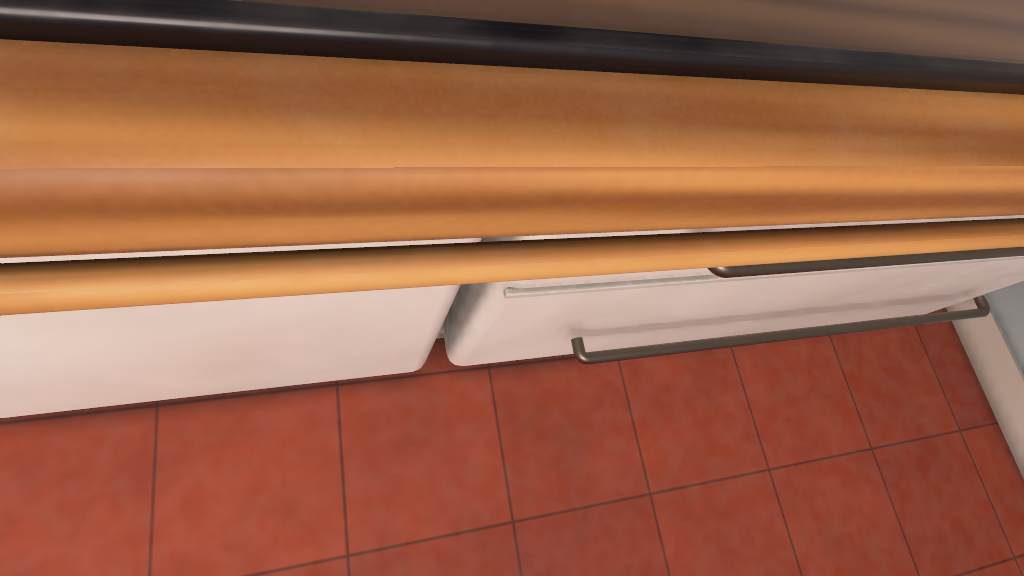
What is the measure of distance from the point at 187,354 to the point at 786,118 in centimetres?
74.4

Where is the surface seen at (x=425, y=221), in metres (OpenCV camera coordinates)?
(-0.036, -0.028, 0.225)

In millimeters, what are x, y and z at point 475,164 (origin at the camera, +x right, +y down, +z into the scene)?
(-14, -47, 207)

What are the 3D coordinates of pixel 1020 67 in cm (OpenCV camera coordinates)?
(28.7, -12.5, 30.8)

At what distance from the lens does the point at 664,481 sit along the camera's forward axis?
114.1 cm

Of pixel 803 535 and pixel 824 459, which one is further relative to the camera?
pixel 824 459

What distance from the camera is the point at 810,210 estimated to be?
11.27 inches

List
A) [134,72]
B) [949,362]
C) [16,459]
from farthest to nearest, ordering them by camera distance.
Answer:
1. [949,362]
2. [16,459]
3. [134,72]

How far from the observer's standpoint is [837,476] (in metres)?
1.251

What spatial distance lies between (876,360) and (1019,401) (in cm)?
36.4

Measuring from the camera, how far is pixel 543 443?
3.628 feet

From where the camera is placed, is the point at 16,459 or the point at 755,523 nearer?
the point at 16,459

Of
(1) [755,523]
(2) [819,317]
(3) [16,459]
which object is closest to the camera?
(3) [16,459]

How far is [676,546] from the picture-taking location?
1.098 metres

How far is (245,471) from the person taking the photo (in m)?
0.954

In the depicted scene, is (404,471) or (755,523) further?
(755,523)

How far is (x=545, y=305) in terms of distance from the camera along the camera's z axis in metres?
0.786

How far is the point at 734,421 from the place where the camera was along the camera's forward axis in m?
1.235

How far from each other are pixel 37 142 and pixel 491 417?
985 millimetres

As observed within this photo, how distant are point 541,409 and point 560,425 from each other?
5.1 cm

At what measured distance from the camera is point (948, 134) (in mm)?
288

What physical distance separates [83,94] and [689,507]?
120.3 centimetres

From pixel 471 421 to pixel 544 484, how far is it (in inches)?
7.48
